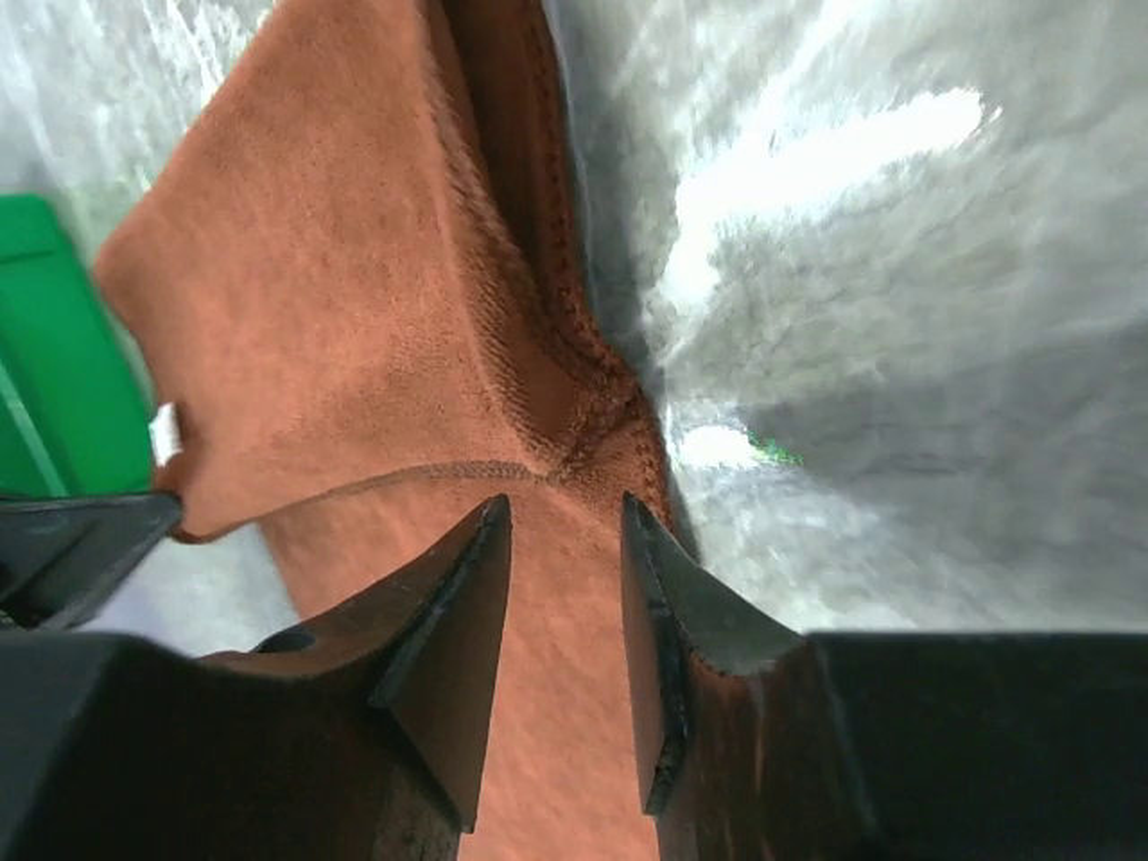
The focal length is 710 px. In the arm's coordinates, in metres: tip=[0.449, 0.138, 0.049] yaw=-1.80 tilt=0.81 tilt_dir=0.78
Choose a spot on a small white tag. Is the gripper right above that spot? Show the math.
Small white tag: pixel (165, 426)
Where the gripper would land: (648, 462)
Offset right in the picture ≈ -0.252 m
Offset up in the picture ≈ -0.063 m (measured parallel to the ground, though from here the point appears above the landing spot)
Picture right, in the arm's axes = (cos(yaw), sin(yaw)) = (cos(-1.80), sin(-1.80)) = (-0.227, -0.974)
Picture up, in the arm's axes = (-sin(yaw), cos(yaw)) = (0.974, -0.227)
Move = offset right × picture right + offset up × picture up = -0.252 × (-0.227, -0.974) + (-0.063) × (0.974, -0.227) = (-0.004, 0.260) m
Target = tip + move = (0.449, 0.138) + (-0.004, 0.260) = (0.445, 0.398) m
Distance to move = √((-0.004)² + 0.260²) = 0.260 m
Lined up (within 0.02 m)? 0.260 ≥ 0.02, so no
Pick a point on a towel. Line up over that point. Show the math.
Towel: pixel (341, 278)
Where the gripper would land: (648, 462)
Offset right in the picture ≈ -0.117 m
Offset up in the picture ≈ 0.025 m
Picture right, in the arm's axes = (cos(yaw), sin(yaw)) = (cos(-1.80), sin(-1.80)) = (-0.227, -0.974)
Picture up, in the arm's axes = (-sin(yaw), cos(yaw)) = (0.974, -0.227)
Move = offset right × picture right + offset up × picture up = -0.117 × (-0.227, -0.974) + 0.025 × (0.974, -0.227) = (0.051, 0.108) m
Target = tip + move = (0.449, 0.138) + (0.051, 0.108) = (0.500, 0.246) m
Distance to move = √(0.051² + 0.108²) = 0.119 m
Already lined up (within 0.02 m)? 0.119 ≥ 0.02, so no
